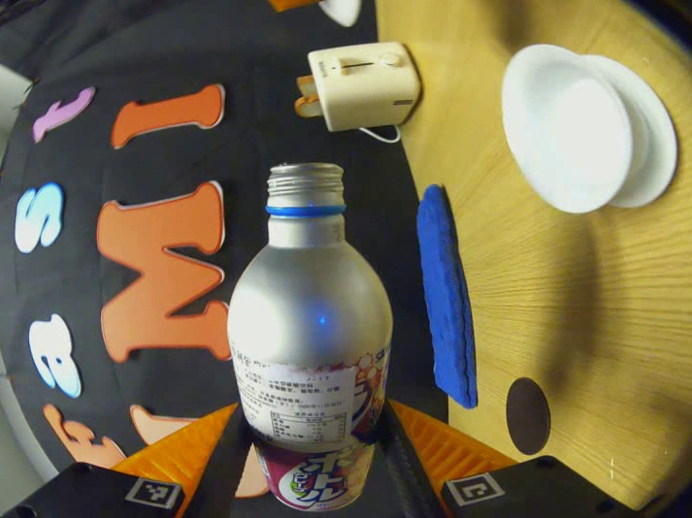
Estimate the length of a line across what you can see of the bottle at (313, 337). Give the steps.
Real size ~ 5.6 cm
Opposite edges: (228, 337), (390, 337)
Size in pixels = 390 - 228 = 162 px
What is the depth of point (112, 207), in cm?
55.4
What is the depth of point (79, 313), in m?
0.544
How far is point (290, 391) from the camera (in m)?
0.096
